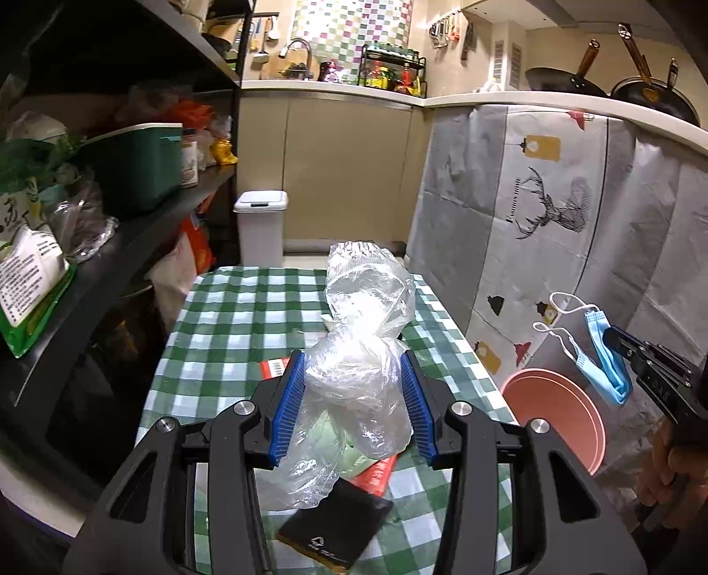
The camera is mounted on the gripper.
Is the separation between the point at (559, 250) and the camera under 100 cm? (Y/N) Y.
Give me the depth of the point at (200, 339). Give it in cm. About 35.3 cm.
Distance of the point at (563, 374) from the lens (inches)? Roughly 16.6 in.
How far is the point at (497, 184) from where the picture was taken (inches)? Roughly 25.4 in.
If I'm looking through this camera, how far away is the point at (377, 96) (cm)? Depth: 95.4 cm.
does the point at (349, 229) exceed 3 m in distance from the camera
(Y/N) N.
